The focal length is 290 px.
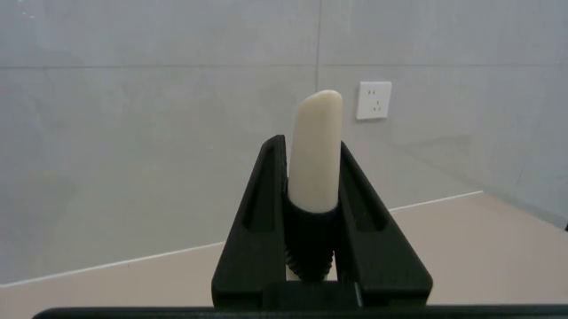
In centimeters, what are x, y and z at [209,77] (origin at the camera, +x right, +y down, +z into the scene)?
(-13.8, -16.0, 53.7)

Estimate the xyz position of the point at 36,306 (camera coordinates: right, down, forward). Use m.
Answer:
(-0.419, 0.242, 0.493)

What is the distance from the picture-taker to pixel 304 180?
83 mm

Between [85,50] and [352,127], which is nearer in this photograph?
[85,50]

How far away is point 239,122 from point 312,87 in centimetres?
17.3

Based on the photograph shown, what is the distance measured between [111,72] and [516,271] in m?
0.919

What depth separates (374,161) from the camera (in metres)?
0.756

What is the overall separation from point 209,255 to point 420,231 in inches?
20.43

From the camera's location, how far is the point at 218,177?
60.7 centimetres

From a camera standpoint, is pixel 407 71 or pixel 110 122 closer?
pixel 110 122

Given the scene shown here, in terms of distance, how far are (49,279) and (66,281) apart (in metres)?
0.032

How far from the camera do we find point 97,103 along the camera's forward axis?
0.482m

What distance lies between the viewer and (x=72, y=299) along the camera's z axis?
0.506 metres

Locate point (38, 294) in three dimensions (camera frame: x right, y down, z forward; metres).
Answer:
(-0.432, 0.231, 0.510)

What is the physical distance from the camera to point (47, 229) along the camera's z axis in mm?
513

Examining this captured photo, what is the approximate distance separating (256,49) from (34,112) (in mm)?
381

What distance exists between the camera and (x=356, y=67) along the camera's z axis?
64.0 centimetres

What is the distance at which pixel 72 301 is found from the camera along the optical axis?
50.3 centimetres

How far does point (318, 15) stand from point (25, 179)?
587 millimetres

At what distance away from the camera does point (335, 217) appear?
84mm
